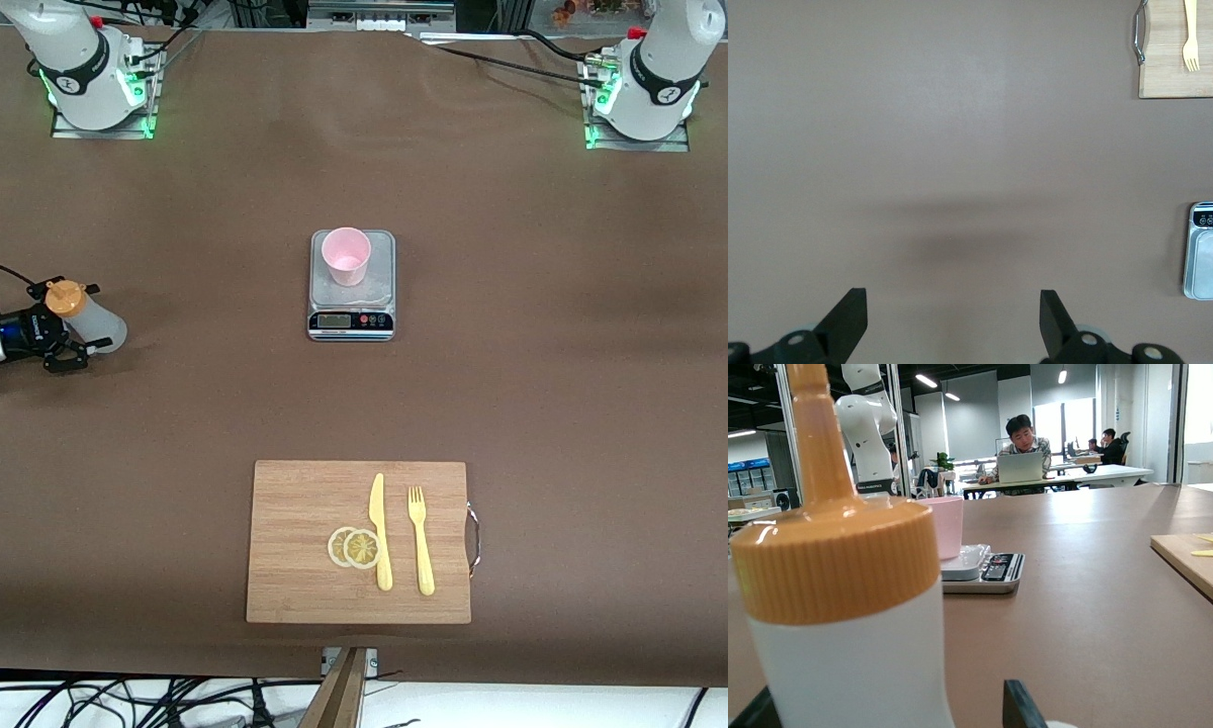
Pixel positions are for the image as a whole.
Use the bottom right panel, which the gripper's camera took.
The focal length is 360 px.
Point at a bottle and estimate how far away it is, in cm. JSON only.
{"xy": [849, 638], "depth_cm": 8.2}
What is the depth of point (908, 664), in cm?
9.1
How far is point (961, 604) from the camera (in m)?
0.44
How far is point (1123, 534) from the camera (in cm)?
70.8
